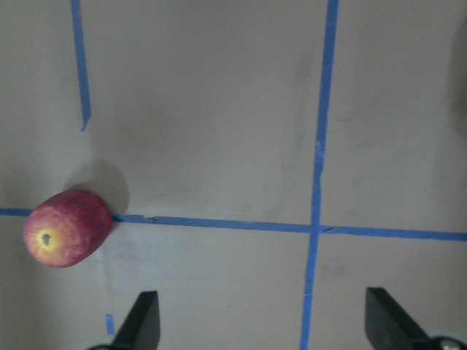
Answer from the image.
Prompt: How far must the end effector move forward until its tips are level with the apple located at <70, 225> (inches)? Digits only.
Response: 6.6

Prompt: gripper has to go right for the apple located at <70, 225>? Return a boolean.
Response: false

